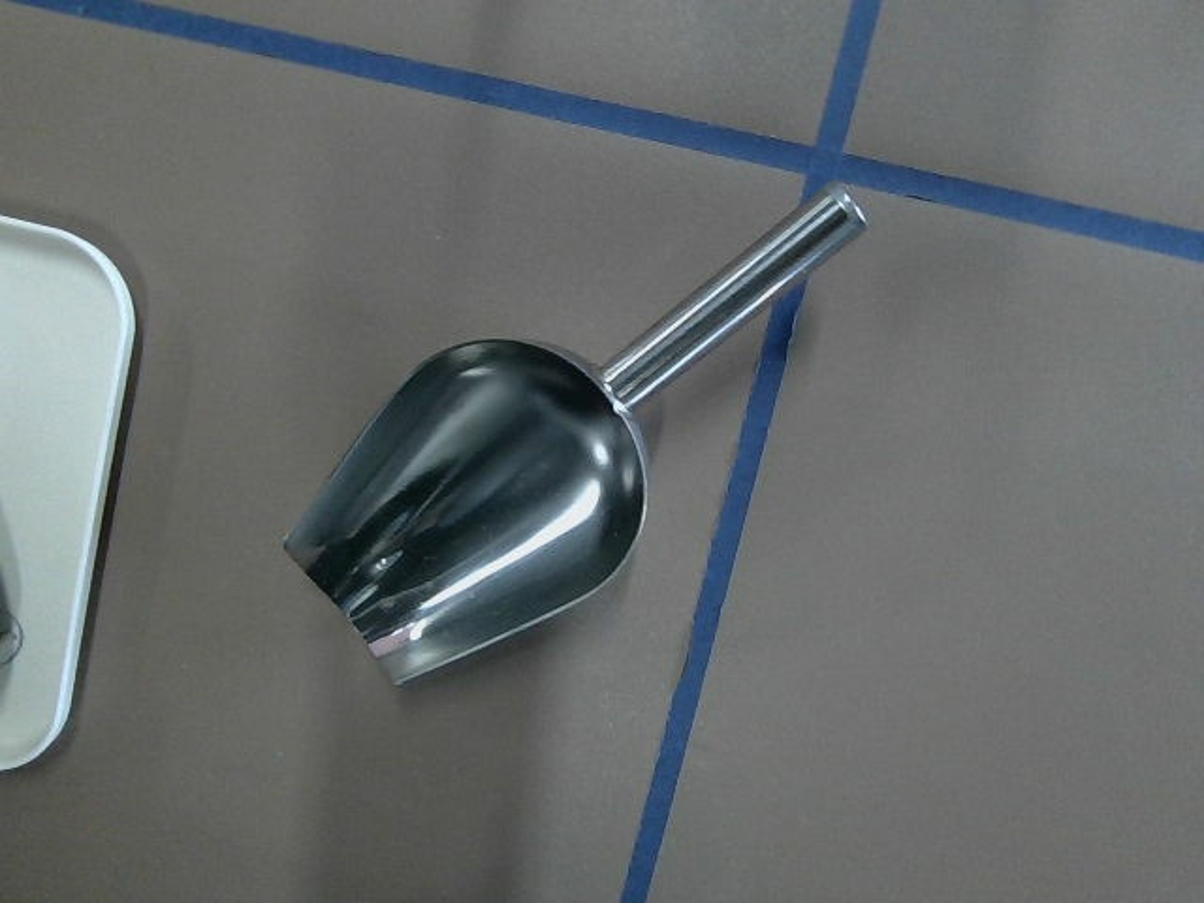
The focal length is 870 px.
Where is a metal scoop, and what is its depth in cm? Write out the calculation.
Location: (482, 506)
Edges: (345, 612), (848, 196)
Size in the image = √((848 − 345)² + (612 − 196)²) = 653 px
True size ≈ 23.2 cm
Depth = focal length × true size ÷ size in the image = 870 × 23.2 ÷ 653 = 30.9 cm
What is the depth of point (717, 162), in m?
0.315
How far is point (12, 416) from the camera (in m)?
0.346
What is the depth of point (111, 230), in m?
0.337
